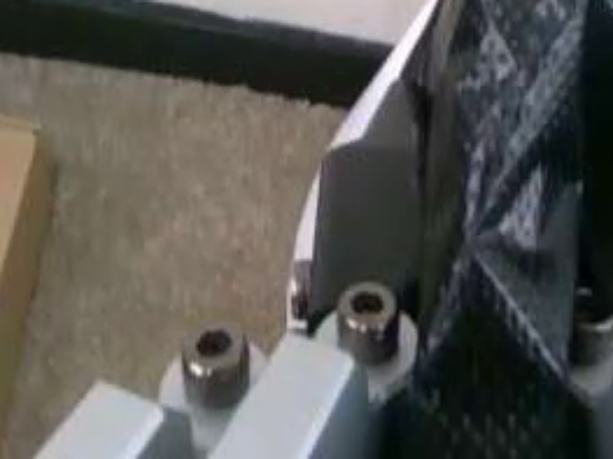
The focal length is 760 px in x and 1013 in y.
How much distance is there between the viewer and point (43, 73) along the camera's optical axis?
1.657ft

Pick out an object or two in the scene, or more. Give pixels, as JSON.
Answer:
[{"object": "film", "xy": [555, 99]}]

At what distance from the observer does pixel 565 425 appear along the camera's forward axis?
86 mm

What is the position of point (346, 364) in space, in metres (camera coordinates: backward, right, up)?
(-0.084, 0.005, -0.011)

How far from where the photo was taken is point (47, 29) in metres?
0.493

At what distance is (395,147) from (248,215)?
1.234 feet

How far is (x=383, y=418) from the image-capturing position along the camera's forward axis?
9.2 centimetres

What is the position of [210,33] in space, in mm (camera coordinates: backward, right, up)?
(-492, -62, 96)

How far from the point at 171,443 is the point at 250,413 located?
1.1cm

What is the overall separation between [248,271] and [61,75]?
0.161 metres

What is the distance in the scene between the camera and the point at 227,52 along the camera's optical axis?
1.648 feet

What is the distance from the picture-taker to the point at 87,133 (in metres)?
0.495

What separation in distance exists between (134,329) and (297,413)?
390 millimetres

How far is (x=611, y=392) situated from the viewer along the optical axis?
0.283 ft

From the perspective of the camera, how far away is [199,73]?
51.6cm
